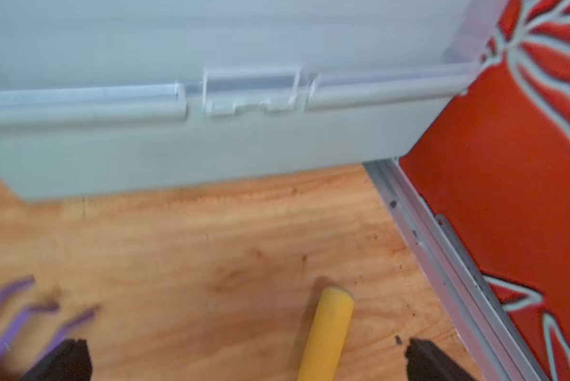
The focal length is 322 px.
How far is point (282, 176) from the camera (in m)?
0.346
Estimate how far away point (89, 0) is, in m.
0.217
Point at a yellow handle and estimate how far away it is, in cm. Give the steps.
Pixel: (318, 369)
Edge pixels: (298, 368), (334, 378)
Span in the image = sqrt((334 - 298)^2 + (378 - 368)^2) = 37 px
Real span: about 2.4 cm
Depth = focal length * real span / span in the image = 322 * 2.4 / 37 = 20.9 cm
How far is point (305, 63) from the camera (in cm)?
28.0
